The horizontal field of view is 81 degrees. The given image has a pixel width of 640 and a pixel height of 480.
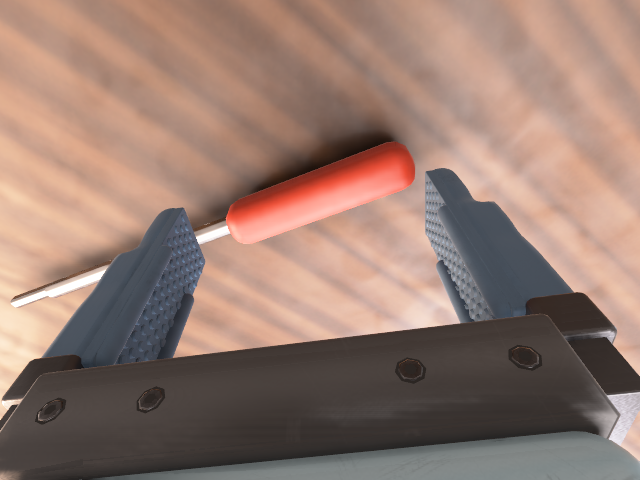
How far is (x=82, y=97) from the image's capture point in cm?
15.8

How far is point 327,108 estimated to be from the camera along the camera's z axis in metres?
0.162

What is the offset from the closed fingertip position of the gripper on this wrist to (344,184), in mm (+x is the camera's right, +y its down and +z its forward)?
(15, -15, 6)

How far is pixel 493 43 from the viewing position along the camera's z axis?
0.492 ft

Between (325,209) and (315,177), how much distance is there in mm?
15

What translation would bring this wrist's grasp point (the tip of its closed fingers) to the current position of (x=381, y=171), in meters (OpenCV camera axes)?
(0.031, -0.020, 0.003)

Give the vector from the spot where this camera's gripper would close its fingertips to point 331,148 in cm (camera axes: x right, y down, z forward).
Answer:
(1.0, -3.4, 1.9)

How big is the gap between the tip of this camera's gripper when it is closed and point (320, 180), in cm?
2.0

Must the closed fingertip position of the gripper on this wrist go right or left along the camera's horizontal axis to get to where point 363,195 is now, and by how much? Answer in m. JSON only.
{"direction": "right", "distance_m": 0.024}

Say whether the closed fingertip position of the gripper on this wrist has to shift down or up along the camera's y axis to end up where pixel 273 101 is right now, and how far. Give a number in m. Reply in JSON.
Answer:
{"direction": "up", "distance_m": 0.051}

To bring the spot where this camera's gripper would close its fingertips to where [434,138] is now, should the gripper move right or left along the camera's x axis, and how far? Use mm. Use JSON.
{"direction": "right", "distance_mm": 57}

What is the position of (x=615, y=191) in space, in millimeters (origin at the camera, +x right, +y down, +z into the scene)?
(148, -24, 187)

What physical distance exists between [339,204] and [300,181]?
0.066 ft

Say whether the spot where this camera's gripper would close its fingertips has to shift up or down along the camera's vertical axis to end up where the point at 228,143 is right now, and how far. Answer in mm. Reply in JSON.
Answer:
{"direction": "up", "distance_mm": 35}

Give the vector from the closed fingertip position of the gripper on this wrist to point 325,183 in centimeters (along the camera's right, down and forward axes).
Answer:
(0.7, -1.6, 0.7)

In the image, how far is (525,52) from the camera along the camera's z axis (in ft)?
0.498

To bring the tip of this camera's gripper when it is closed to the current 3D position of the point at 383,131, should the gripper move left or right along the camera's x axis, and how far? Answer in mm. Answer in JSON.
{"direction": "right", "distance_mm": 34}

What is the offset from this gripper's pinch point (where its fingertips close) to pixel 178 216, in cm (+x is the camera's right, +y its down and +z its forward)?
(-4.9, 0.0, -1.1)

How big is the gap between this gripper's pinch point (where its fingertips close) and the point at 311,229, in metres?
0.043

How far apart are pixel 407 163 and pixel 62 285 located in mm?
183
